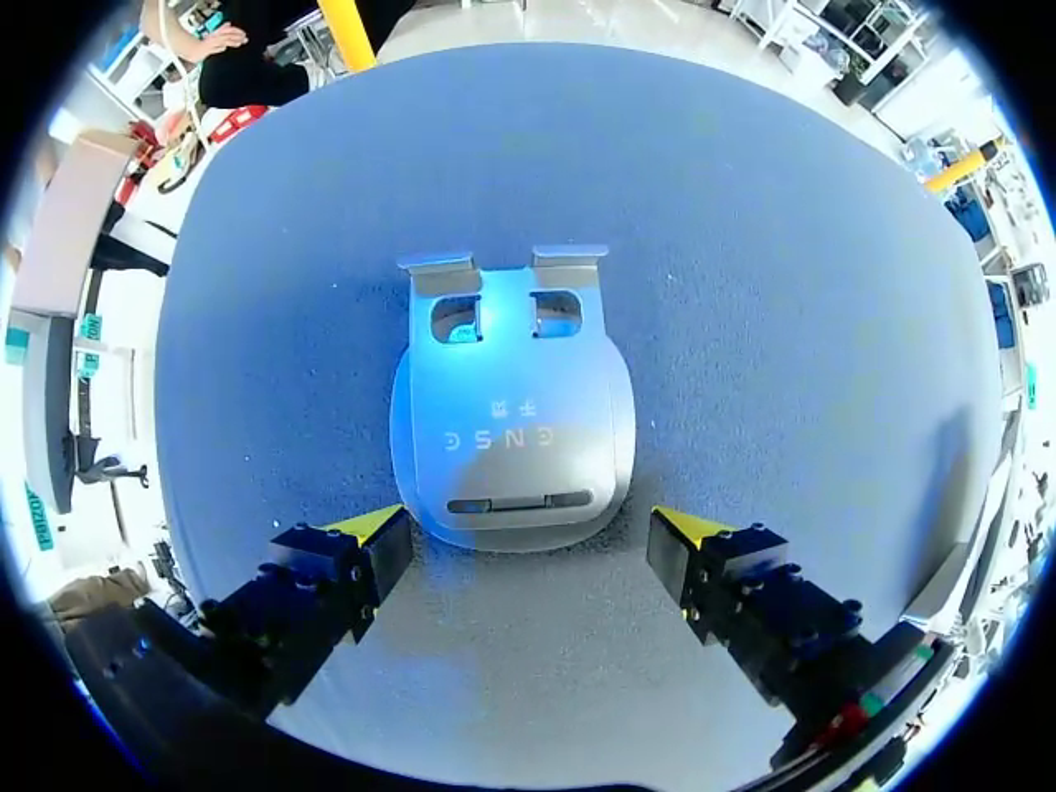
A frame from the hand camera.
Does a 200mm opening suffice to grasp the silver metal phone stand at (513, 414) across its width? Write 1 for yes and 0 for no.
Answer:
1
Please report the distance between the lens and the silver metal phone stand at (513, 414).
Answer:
Around 3.9in.
